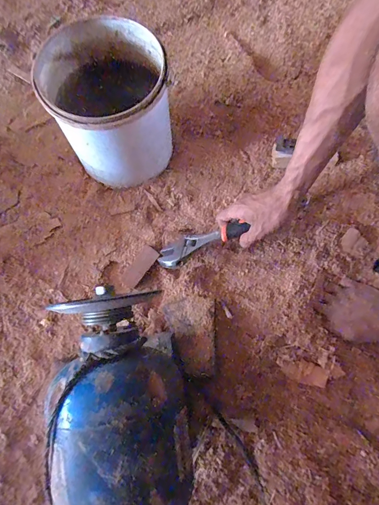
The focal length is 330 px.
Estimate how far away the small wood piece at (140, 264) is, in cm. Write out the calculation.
Edge pixels: (154, 249), (124, 287)
True size ≈ 7.9 cm
Size in the image = √((154 - 124)² + (287 - 249)²) = 48 px
Depth = focal length × true size / size in the image = 330 × 7.9 / 48 = 54.3 cm
